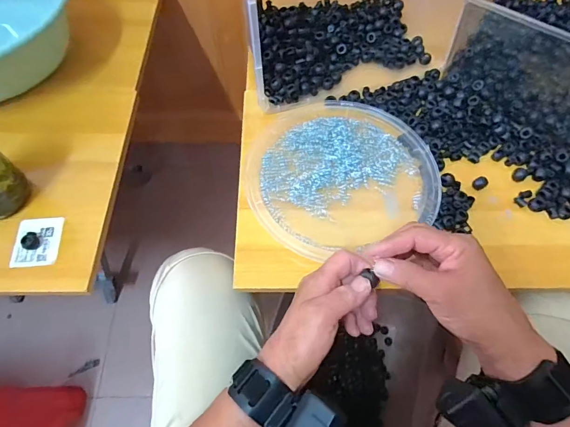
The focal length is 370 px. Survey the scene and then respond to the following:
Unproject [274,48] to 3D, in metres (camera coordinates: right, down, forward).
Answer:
(-0.016, -0.239, 0.528)

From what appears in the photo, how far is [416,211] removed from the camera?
0.445m

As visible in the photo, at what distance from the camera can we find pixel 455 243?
29.4 centimetres

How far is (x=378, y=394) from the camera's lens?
0.793 metres

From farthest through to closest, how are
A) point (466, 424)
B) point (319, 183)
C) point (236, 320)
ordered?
point (319, 183) → point (236, 320) → point (466, 424)

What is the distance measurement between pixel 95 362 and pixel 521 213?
0.856 m

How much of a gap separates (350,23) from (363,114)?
0.175m

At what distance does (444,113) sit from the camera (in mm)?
502

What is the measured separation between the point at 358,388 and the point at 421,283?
1.960 ft

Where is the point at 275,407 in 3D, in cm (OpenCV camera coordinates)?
(-0.8, 15.5, 29.2)

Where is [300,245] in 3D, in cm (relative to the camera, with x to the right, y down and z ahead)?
(1.7, 3.6, 41.1)

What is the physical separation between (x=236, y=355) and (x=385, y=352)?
1.809 ft

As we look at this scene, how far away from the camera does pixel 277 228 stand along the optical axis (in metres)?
0.424

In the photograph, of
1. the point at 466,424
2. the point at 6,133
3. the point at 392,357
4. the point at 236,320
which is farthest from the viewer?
the point at 392,357

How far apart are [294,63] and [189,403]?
447 mm

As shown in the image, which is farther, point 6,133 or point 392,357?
point 392,357

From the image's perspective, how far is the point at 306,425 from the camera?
273mm

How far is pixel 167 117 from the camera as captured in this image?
4.213 feet

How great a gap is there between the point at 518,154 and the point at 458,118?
89 mm

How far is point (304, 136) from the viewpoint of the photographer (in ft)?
1.592

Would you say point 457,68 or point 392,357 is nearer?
point 457,68

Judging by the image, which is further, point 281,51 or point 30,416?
point 30,416

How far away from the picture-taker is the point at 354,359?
0.817 metres
